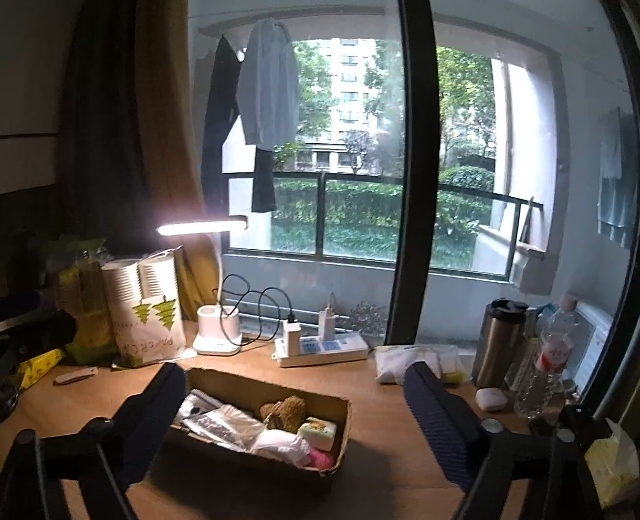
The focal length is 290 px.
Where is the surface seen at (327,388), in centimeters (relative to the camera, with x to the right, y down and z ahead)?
(1.7, 23.3, 49.8)

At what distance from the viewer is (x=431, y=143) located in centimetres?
56.9

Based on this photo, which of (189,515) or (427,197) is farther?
(427,197)

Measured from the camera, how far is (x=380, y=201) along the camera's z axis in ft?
2.266

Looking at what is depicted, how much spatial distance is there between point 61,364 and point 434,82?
1.011 metres

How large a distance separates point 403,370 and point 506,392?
0.229m

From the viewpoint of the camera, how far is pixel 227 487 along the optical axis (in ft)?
0.898

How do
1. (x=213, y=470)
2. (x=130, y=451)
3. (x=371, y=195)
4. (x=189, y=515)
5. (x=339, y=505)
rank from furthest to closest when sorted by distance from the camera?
(x=371, y=195), (x=213, y=470), (x=339, y=505), (x=189, y=515), (x=130, y=451)

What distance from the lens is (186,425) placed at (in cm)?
30.0

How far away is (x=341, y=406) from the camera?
0.379m

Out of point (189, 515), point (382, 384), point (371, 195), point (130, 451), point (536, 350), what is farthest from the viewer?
point (371, 195)

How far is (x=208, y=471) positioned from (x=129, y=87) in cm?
73.1

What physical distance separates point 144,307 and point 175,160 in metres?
0.300

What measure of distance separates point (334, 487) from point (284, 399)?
153mm

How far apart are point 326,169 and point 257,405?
0.543 meters

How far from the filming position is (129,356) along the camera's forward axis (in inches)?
18.51

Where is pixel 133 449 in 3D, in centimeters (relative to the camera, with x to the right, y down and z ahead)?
(-5.4, 5.5, 6.0)

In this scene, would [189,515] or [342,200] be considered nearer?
[189,515]

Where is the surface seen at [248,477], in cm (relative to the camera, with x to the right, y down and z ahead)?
(-8.6, 27.6, 29.2)

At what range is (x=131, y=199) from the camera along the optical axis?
0.539 metres

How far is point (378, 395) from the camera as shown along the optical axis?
0.481 metres

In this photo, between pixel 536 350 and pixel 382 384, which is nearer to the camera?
pixel 536 350

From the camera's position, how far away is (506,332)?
44.3 centimetres
